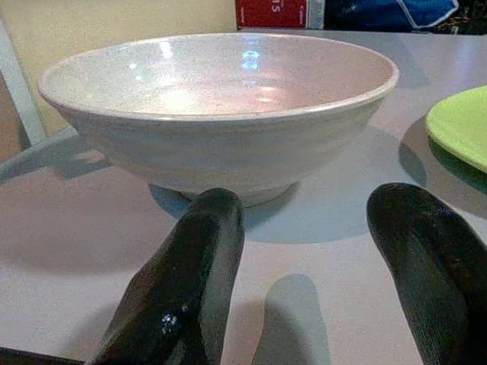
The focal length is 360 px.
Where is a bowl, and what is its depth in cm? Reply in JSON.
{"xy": [223, 100], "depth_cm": 23.6}
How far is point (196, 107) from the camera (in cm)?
22.9
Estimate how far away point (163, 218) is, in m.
0.18
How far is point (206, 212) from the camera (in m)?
0.09
